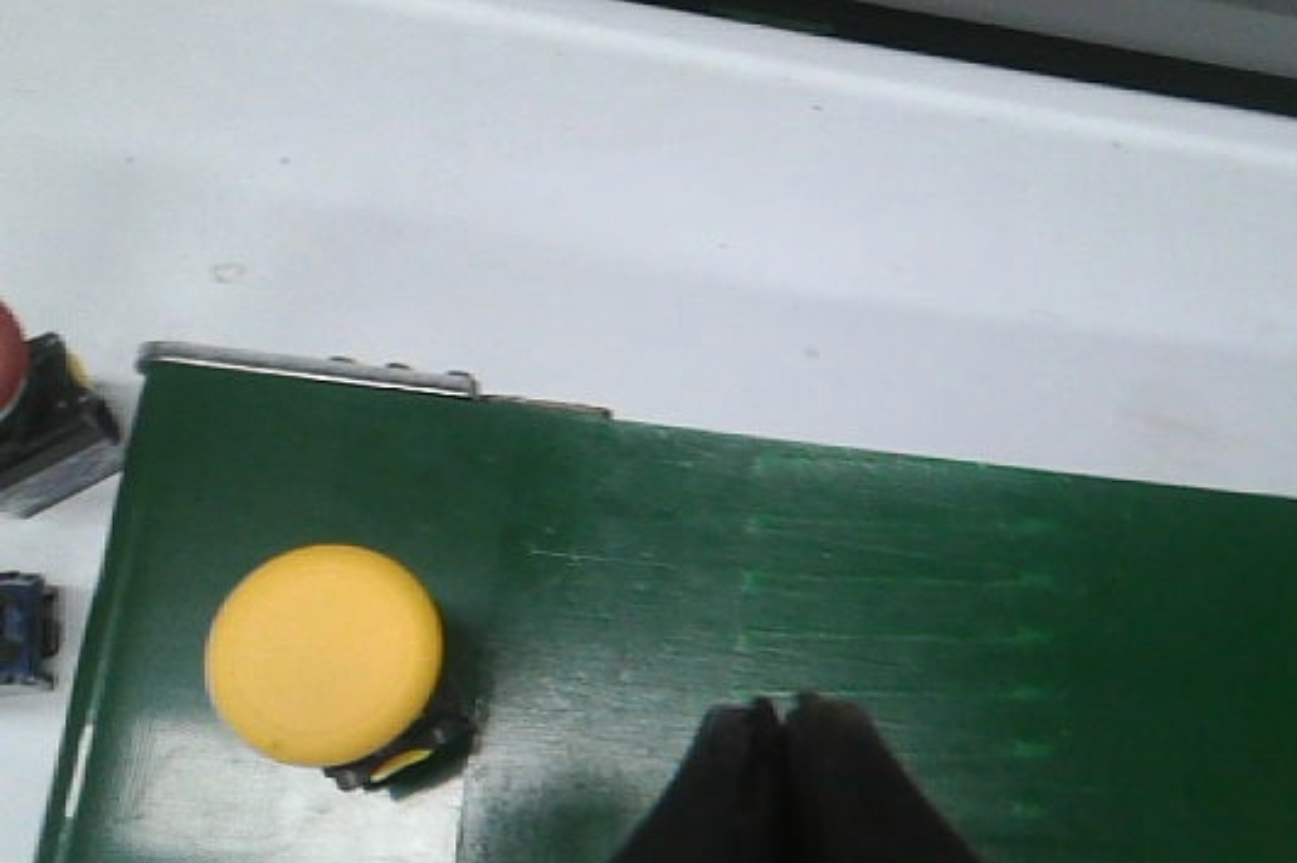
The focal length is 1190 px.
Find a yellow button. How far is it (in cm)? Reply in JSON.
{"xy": [327, 637], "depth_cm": 23.4}
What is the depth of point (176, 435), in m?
0.279
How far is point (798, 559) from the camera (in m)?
0.298
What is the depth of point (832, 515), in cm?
30.2
